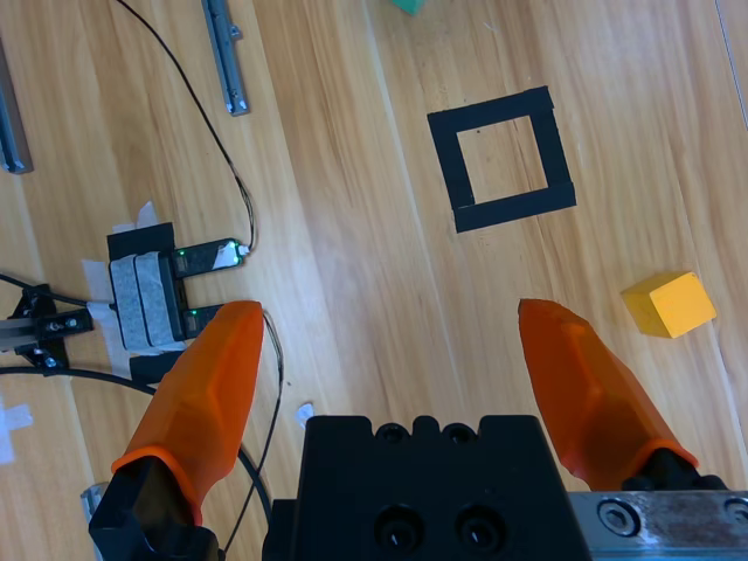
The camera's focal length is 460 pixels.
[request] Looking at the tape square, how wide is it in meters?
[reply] About 0.102 m across.
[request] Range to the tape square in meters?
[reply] The tape square sits about 0.379 m away.
